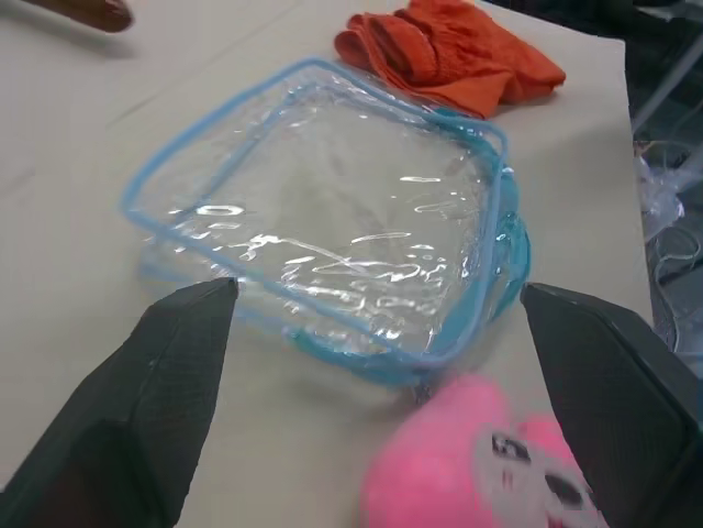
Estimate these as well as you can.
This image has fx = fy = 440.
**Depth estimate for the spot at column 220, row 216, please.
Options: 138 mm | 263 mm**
263 mm

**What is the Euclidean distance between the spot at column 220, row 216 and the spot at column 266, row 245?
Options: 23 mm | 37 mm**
37 mm

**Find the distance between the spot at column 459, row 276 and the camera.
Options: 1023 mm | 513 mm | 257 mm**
257 mm

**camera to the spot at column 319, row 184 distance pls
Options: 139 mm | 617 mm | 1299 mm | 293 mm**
293 mm

